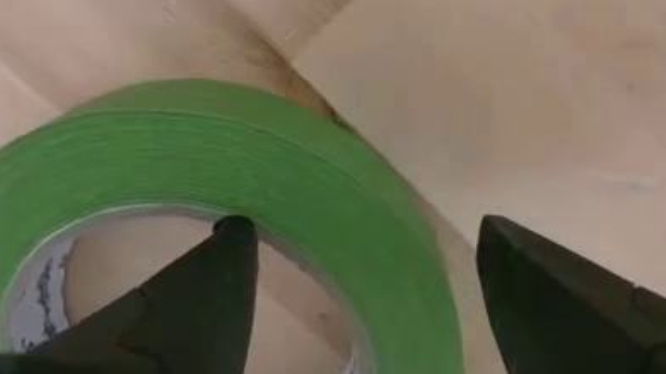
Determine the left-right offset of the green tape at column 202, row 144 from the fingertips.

0.033 m left

